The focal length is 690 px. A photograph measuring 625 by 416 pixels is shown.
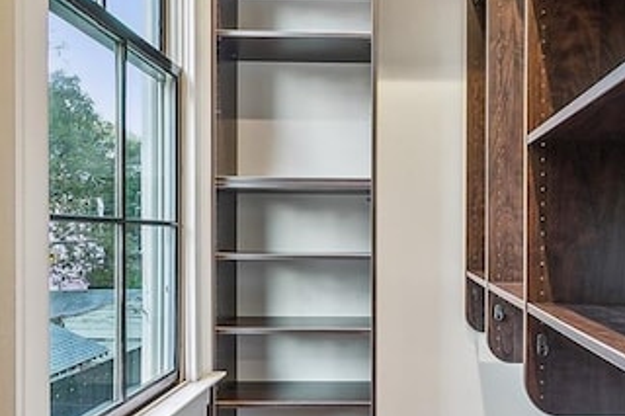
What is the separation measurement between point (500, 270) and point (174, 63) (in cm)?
121

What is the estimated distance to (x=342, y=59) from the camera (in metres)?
2.73

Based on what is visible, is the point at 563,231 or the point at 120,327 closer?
the point at 563,231

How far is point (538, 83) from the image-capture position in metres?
1.39

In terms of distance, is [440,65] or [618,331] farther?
[440,65]

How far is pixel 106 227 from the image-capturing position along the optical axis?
5.76 feet

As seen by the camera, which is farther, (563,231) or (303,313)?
(303,313)

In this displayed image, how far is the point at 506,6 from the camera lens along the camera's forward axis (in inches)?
76.2

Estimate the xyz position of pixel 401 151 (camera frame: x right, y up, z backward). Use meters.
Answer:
(0.36, 0.22, -2.72)

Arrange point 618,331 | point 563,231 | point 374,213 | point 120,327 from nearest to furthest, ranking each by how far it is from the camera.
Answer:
point 618,331, point 563,231, point 120,327, point 374,213

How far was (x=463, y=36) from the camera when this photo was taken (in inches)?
106

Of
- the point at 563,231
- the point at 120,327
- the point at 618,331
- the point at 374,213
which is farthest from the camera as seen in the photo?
the point at 374,213

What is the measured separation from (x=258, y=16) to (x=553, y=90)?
5.49ft

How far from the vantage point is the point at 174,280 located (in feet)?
7.50

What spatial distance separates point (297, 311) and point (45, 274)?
1530 mm

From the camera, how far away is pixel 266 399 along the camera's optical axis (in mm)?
2496

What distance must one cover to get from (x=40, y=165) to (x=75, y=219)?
32 centimetres

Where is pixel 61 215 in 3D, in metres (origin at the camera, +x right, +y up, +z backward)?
(-0.52, -0.02, -1.54)

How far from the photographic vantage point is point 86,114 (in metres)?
1.68

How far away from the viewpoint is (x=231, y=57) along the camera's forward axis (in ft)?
8.78

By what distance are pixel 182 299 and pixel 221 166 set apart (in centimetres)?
55

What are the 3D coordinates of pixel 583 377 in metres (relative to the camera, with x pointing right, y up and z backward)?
(0.56, -0.35, -1.35)

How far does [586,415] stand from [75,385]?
111 cm
